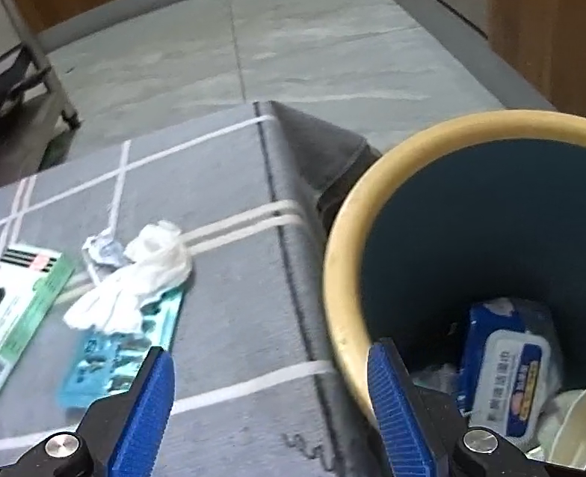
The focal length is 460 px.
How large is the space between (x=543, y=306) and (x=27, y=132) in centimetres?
91.3

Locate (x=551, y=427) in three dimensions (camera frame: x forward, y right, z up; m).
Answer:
(0.325, 0.223, -0.160)

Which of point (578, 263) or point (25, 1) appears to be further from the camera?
point (25, 1)

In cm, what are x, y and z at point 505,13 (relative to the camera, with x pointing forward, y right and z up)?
(57.6, 32.0, 33.3)

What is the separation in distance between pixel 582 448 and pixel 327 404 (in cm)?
21.4

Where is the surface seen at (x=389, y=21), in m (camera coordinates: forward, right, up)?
(1.017, 0.239, 0.526)

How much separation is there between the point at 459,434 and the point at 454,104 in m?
0.756

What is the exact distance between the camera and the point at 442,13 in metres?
0.828

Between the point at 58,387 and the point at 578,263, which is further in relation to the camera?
the point at 578,263

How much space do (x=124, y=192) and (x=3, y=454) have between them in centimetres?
23.4

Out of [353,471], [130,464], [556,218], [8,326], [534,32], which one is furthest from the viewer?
[534,32]

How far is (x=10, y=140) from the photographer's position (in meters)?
0.795

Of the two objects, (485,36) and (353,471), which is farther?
(485,36)

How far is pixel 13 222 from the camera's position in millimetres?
389

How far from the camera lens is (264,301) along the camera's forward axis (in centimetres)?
26.7

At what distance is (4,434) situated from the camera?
23.6 centimetres

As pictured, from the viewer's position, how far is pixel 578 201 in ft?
0.959

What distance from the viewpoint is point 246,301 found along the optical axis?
10.64 inches

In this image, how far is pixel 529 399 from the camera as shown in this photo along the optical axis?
32.6cm

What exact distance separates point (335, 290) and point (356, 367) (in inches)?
1.67

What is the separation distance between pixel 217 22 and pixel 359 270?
1225mm

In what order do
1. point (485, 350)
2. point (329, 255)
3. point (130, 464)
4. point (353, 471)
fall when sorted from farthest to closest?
1. point (485, 350)
2. point (329, 255)
3. point (353, 471)
4. point (130, 464)

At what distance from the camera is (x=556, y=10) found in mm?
450
